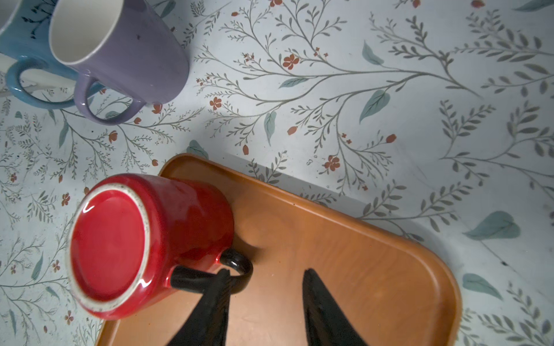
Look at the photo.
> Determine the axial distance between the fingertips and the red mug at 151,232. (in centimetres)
2.2
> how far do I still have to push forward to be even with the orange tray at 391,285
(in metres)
0.031
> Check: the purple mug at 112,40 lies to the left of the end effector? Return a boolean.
true
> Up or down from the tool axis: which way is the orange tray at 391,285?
down
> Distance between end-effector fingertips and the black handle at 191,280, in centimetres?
5.1
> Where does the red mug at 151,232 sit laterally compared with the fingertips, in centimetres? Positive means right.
-6.4
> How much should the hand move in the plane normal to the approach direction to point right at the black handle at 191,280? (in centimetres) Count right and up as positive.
-4.4, -2.1
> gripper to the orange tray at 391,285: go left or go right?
right
